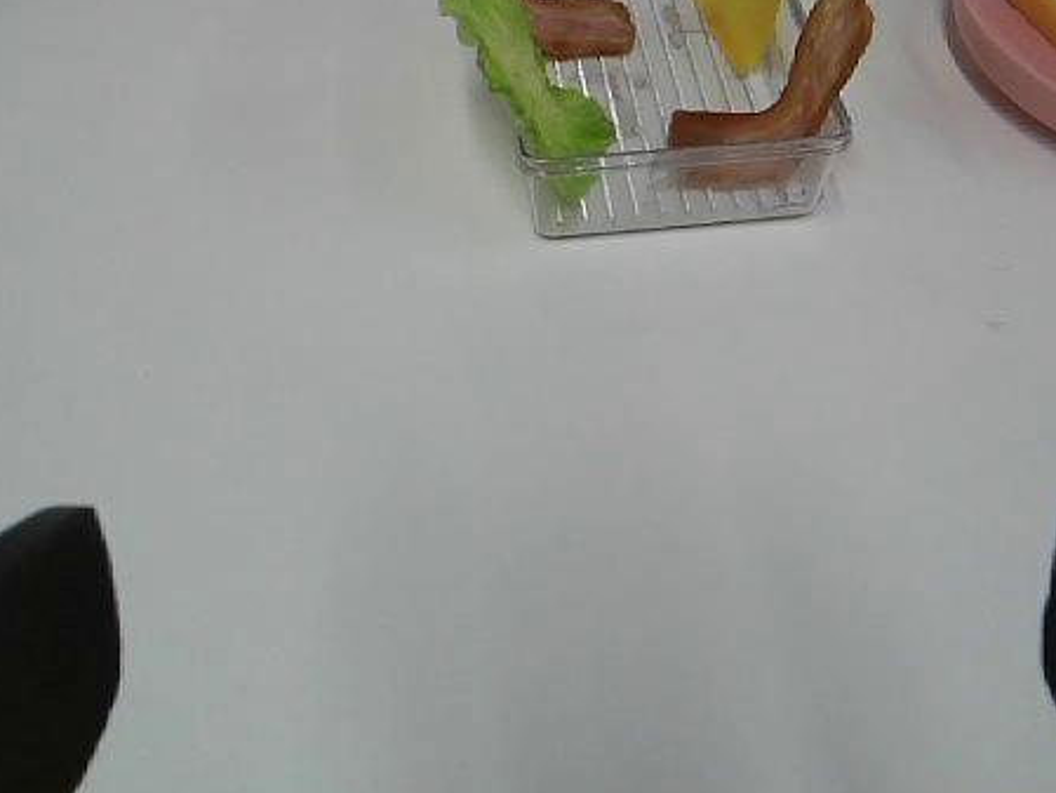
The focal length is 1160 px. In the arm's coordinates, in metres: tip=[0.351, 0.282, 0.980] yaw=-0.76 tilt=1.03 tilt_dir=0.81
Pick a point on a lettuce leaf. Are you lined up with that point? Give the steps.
Lettuce leaf: pixel (563, 121)
Spot straight below the gripper: below the image
Gap right in the image ≈ 0.000 m
Gap up in the image ≈ 0.312 m
Image right, in the arm's axes = (cos(yaw), sin(yaw)) = (cos(-0.76), sin(-0.76)) = (0.725, -0.689)
Image up, in the arm's axes = (-sin(yaw), cos(yaw)) = (0.689, 0.725)
Move = gap right * image right + gap up * image up = 0.000 * (0.725, -0.689) + 0.312 * (0.689, 0.725) = (0.215, 0.226) m
Goal = tip + move = (0.351, 0.282) + (0.215, 0.226) = (0.566, 0.508) m
Distance to move = sqrt(0.215^2 + 0.226^2) = 0.312 m
Lined up (within 0.02 m)? 0.312 >= 0.02, so no
